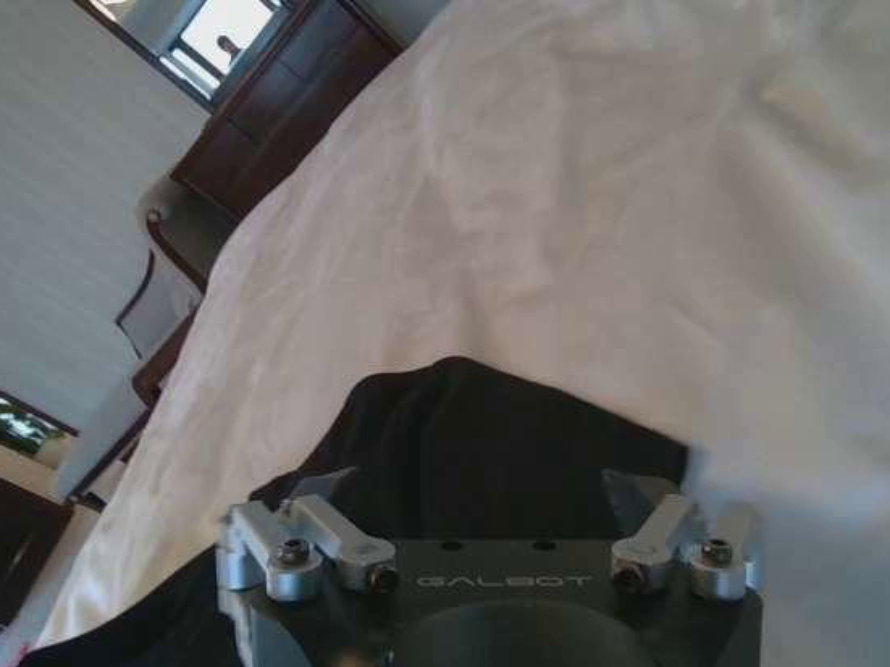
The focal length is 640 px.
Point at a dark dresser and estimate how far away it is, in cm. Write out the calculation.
Location: (327, 49)
Endpoints: (200, 193), (364, 11)
Span in pixels = sqrt((364 - 200)**2 + (193 - 11)**2) = 245 px
Real span ~ 111.9 cm
Depth = focal length * real span / span in pixels = 640 * 111.9 / 245 = 292.3 cm
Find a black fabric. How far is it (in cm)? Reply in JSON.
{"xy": [461, 449], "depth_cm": 30.5}
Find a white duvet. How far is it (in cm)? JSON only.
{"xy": [661, 183], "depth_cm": 32.1}
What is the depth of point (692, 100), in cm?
34.9
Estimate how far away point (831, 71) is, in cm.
27.2
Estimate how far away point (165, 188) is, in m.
2.86
